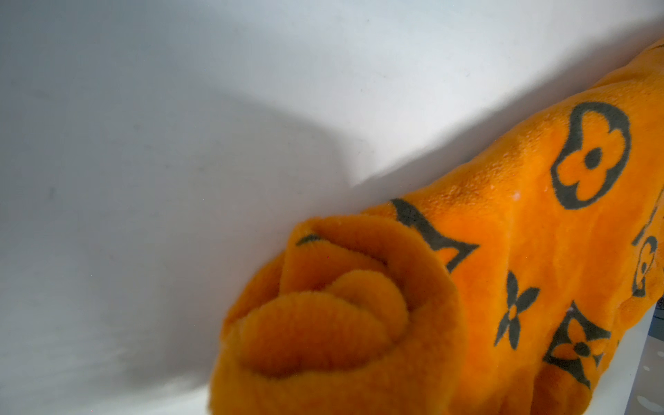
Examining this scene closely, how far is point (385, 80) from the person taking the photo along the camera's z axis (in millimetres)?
93

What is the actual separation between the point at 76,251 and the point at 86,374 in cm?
3.6

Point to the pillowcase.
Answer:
(323, 323)

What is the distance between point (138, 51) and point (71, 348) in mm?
79

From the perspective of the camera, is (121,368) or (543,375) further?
(543,375)

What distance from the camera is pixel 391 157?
3.95 inches

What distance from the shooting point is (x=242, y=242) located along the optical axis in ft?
0.264

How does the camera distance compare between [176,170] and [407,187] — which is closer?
[176,170]

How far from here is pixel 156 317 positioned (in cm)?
7.4

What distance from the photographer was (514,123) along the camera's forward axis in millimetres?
134

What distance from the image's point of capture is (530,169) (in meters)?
0.105

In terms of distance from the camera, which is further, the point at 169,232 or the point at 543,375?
the point at 543,375

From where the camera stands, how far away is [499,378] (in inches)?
5.49

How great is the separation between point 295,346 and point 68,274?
65 millimetres

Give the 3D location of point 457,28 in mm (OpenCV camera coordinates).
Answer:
(58, -73, 104)

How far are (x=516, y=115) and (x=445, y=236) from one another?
0.311 ft

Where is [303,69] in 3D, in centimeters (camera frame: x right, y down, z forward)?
(-0.9, -4.3, 7.9)

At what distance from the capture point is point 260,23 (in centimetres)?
7.2
